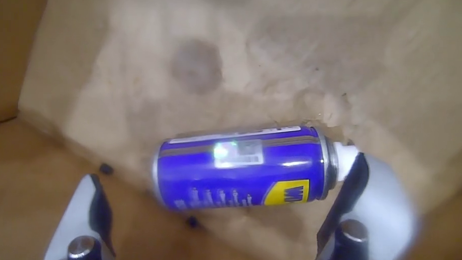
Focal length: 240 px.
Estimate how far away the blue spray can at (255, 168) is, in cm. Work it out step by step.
Actual size ≈ 4.1 cm
Endpoints: (252, 131), (259, 205)
Apparent size = √((259 - 252)² + (205 - 131)²) = 74 px
Distance = focal length · actual size / apparent size = 240 · 4.1 / 74 = 13.3 cm
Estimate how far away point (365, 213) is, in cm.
7.1
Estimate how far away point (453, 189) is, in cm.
16.0
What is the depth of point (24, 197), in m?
0.14
